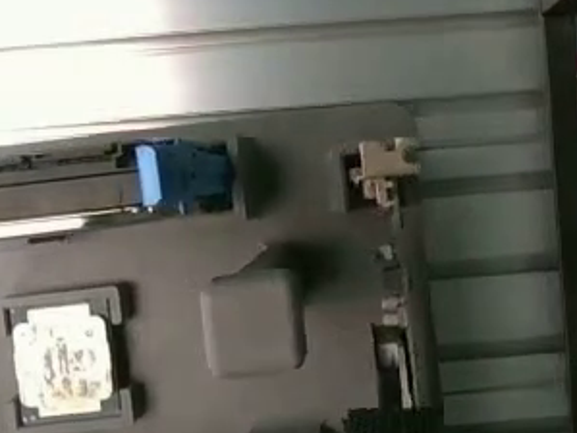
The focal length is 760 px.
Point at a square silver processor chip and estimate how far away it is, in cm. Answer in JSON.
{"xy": [62, 343], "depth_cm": 34.4}
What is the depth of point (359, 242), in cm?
35.9
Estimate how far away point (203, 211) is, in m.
0.357
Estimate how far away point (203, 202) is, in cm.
31.7
